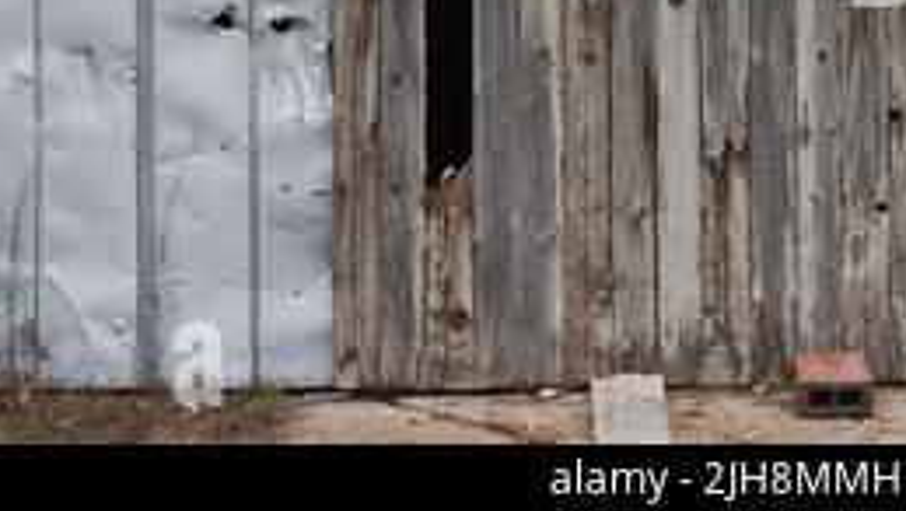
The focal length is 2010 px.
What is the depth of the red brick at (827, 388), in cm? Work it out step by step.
Endpoints: (792, 384), (872, 384)
Real size ≈ 24.0 cm
Apparent size = 872 − 792 = 80 px
Depth = focal length × real size / apparent size = 2010 × 24.0 / 80 = 603.0 cm
